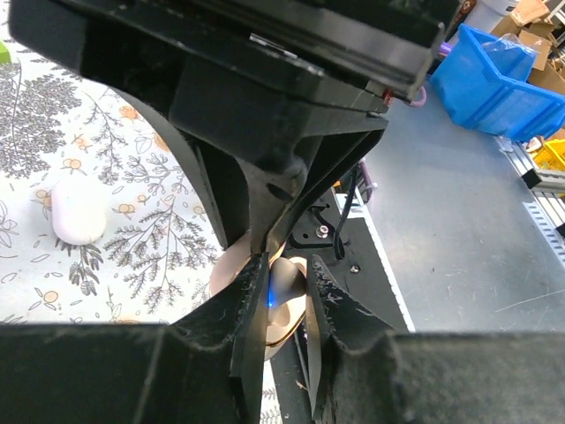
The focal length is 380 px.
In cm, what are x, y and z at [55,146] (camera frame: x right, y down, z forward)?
(-22.0, -6.4, 37.0)

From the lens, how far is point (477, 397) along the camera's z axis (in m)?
0.030

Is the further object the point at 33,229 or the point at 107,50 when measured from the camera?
the point at 33,229

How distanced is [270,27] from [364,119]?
0.050 meters

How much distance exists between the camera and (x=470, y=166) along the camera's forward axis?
2.076 ft

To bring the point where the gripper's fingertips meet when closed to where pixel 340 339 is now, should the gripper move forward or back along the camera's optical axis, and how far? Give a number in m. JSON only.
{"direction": "back", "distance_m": 0.081}

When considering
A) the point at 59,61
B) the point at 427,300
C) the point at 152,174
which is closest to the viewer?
the point at 59,61

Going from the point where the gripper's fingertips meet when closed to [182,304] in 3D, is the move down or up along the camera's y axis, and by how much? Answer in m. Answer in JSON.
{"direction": "down", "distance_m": 0.059}

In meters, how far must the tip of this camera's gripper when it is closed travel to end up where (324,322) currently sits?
0.068

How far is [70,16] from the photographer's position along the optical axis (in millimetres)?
65

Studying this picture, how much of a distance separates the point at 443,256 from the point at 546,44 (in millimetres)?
3140

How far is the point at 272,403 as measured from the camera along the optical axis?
12.17 inches

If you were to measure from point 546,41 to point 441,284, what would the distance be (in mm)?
3183

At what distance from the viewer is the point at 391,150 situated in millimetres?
573

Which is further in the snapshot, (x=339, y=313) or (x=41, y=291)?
(x=41, y=291)

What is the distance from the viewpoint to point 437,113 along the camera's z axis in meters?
0.696

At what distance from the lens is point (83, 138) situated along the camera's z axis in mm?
387

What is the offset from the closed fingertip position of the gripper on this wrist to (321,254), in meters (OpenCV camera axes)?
(0.041, 0.026, 0.260)

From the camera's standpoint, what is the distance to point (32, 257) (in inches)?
12.06

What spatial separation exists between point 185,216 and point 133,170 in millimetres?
72

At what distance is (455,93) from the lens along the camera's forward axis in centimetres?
69.3

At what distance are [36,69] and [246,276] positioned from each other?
0.430m

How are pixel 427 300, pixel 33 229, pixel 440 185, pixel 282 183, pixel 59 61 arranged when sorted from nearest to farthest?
pixel 59 61
pixel 282 183
pixel 33 229
pixel 427 300
pixel 440 185

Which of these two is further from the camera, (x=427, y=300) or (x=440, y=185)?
(x=440, y=185)

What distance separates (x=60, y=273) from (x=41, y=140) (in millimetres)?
143

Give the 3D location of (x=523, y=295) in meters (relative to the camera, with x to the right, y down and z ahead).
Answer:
(0.324, 0.112, 0.496)

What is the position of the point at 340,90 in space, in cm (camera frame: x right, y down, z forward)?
(1.0, -2.1, 6.4)
